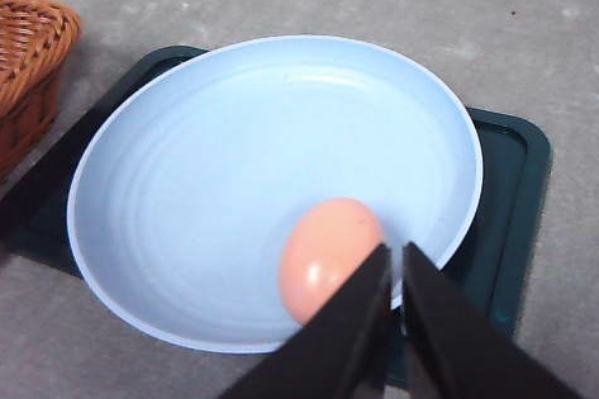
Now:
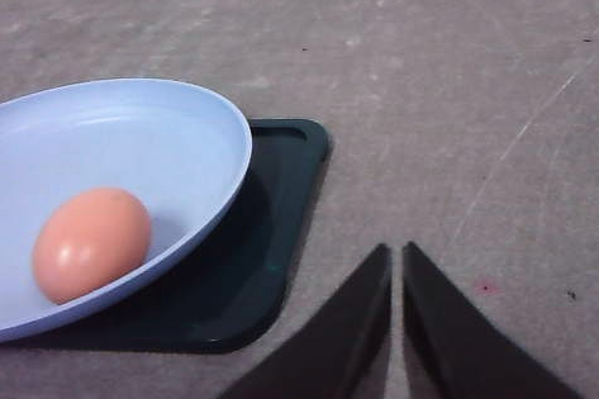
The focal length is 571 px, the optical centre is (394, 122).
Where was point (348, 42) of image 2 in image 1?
[565, 11]
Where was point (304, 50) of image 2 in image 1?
[514, 13]
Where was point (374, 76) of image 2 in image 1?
[597, 67]
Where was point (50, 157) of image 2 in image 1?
[265, 114]
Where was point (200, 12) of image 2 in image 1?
out of view
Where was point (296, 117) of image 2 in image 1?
[514, 112]
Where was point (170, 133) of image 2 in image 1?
[382, 110]
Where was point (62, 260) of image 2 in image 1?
[311, 281]
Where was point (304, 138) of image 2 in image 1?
[524, 145]
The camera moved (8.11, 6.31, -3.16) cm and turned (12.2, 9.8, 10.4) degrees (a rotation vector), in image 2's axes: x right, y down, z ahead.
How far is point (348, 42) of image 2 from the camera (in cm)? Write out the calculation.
In image 1: (565, 11)
Lens distortion: small
Without the rotation = (565, 11) rotated by (-12.2, -9.8, -10.4) degrees = (450, 116)
Disparity in x = 450 − 348 = 102 px
Pixels from centre = 450 − 394 = 56 px
Depth = (focal length × move right − pixels from centre × move ahead) ÷ disparity = (571 × 8.11 − 56 × (-3.16)) ÷ 102 = (4630.81 − (-176.96)) ÷ 102 = 4807.77 ÷ 102 = 47.1 cm
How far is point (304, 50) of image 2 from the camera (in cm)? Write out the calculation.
In image 1: (514, 13)
Lens distortion: small
Without the rotation = (514, 13) rotated by (-12.2, -9.8, -10.4) degrees = (404, 126)
Disparity in x = 404 − 304 = 100 px
Pixels from centre = 404 − 394 = 10 px
Depth = (focal length × move right − pixels from centre × move ahead) ÷ disparity = (571 × 8.11 − 10 × (-3.16)) ÷ 100 = (4630.81 − (-31.6)) ÷ 100 = 4662.41 ÷ 100 = 46.6 cm
